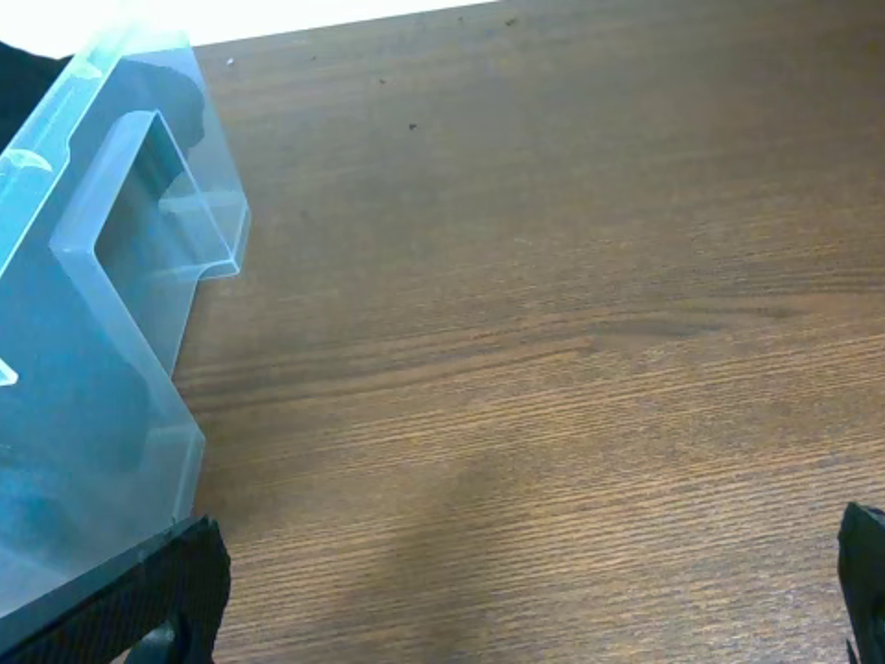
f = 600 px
Q: Robot, how far up or down in your own frame do you need to shift to line up with the container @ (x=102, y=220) in inches? Tell me briefly.
A: Jog 0.9 inches up.
Q: Robot self-check: advance 3 inches in gripper direction; still short of the container? Reply YES or NO.
A: YES.
Q: Would the gripper have to move left or right to meet the container? Tell me briefly.
A: I'd say left.
